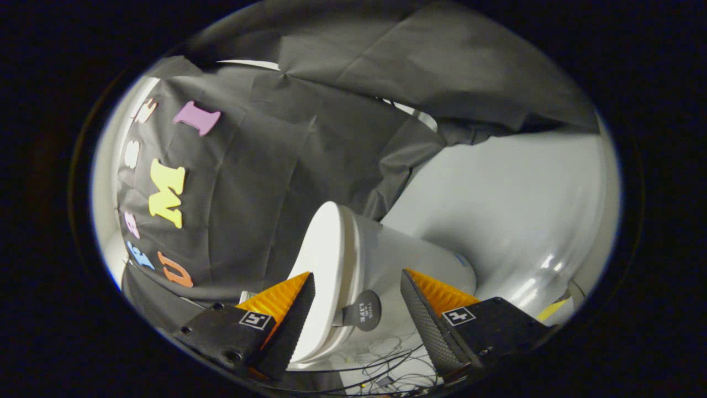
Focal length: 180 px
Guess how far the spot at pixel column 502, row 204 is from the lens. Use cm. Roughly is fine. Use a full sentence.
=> The distance between the camera and the spot at pixel column 502, row 204 comes out to 34 cm.
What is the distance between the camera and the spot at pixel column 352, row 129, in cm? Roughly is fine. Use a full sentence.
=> The distance between the camera and the spot at pixel column 352, row 129 comes out to 81 cm.
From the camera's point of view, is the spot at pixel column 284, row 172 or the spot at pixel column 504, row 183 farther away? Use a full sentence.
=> Of the spot at pixel column 504, row 183 and the spot at pixel column 284, row 172, the one farther from the camera is the spot at pixel column 284, row 172.
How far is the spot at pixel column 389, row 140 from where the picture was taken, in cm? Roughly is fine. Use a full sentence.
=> In this image, the depth of the spot at pixel column 389, row 140 is roughly 85 cm.
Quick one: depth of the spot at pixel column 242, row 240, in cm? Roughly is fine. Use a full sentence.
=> The spot at pixel column 242, row 240 is at a depth of 82 cm.
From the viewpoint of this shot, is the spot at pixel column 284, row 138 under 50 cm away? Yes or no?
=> no
